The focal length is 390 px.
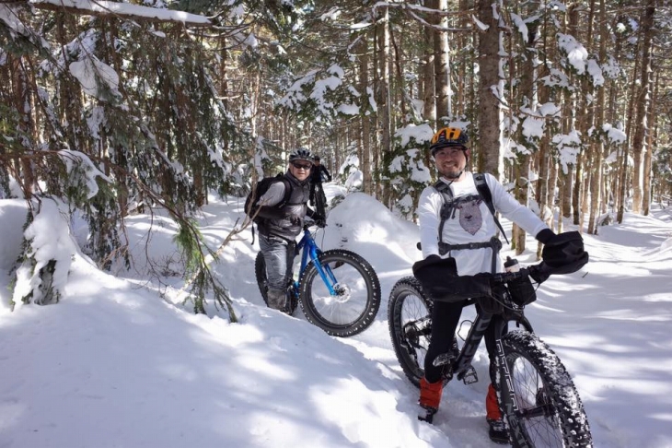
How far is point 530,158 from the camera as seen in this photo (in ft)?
37.6

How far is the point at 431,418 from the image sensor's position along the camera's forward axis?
3.31m

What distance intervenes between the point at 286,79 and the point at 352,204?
18.6 metres

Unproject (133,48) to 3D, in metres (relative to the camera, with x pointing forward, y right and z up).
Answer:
(5.28, -2.75, 2.37)

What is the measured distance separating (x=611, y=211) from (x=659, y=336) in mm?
33053

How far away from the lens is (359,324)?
5.11 m

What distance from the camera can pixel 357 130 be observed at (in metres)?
21.8

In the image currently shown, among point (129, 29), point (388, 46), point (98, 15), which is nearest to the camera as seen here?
point (98, 15)

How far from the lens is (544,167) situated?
44.0 feet

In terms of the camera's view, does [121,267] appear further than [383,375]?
Yes

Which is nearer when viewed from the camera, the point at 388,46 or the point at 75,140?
the point at 75,140

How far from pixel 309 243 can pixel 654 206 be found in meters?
43.4

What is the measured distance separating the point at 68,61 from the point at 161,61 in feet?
3.16

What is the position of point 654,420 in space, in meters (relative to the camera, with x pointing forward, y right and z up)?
(3.00, 2.45, -1.51)

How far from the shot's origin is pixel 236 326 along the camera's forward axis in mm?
3404

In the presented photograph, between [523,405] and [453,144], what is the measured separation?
2.00 meters

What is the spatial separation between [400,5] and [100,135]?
449 centimetres

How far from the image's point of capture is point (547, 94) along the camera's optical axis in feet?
36.8

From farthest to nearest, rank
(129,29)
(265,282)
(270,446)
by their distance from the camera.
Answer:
(265,282), (129,29), (270,446)

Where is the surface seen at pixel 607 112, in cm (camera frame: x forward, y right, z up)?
(2280, 1585, 648)

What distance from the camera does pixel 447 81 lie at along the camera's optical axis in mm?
9375

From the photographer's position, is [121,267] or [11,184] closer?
[11,184]

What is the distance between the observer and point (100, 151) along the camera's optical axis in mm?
5578
